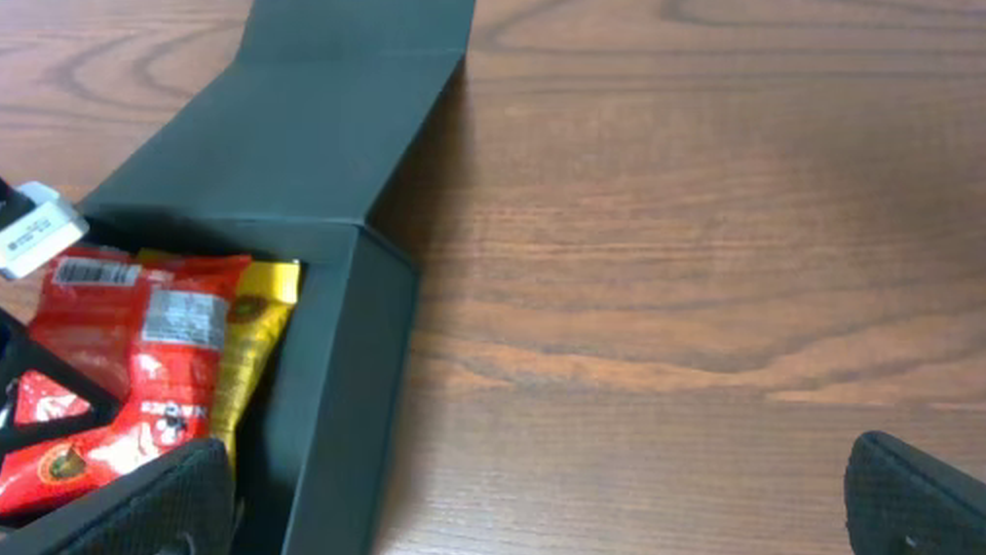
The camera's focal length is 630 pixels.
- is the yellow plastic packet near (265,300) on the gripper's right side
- No
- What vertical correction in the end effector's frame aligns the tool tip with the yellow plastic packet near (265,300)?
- 125 millimetres down
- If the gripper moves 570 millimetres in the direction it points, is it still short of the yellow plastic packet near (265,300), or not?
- No
